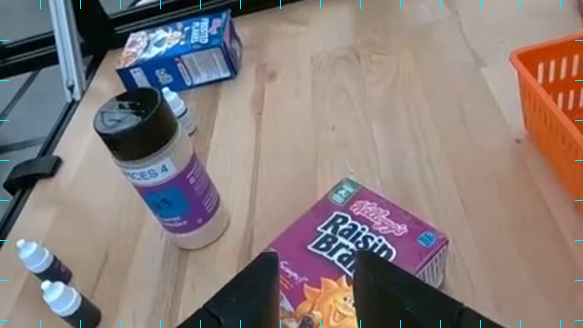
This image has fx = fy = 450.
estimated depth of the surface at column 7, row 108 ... 236.4 centimetres
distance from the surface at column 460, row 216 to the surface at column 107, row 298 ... 24.3 centimetres
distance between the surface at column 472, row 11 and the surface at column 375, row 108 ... 15.8 centimetres
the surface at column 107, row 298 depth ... 30.2 centimetres
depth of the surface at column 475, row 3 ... 45.2 centimetres
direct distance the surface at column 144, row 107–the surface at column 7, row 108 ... 258.0 centimetres
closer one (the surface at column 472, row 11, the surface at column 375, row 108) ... the surface at column 375, row 108
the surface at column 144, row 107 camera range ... 25.4 centimetres
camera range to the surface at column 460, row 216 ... 28.2 centimetres
